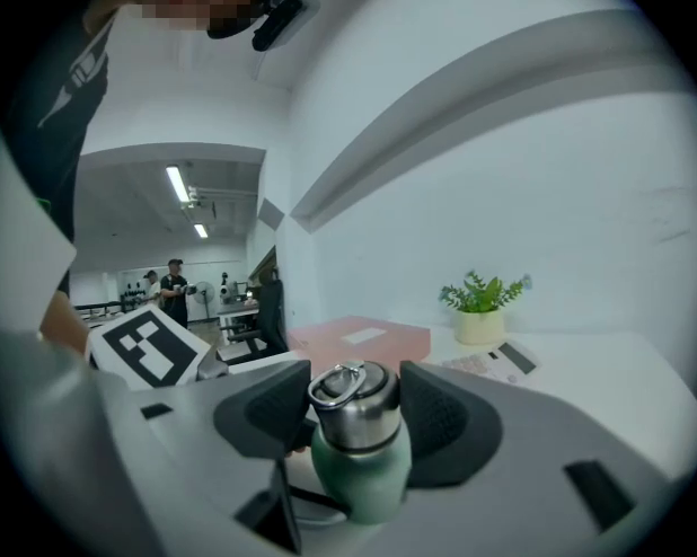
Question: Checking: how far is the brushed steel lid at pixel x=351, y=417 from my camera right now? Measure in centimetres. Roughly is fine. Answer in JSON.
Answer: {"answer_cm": 7}

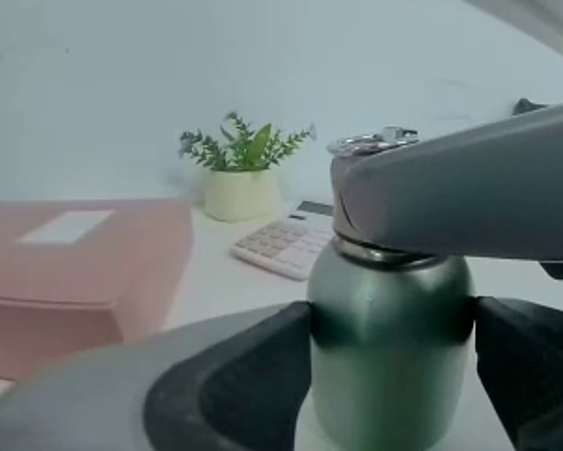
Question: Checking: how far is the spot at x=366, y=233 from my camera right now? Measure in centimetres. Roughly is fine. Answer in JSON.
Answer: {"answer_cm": 7}

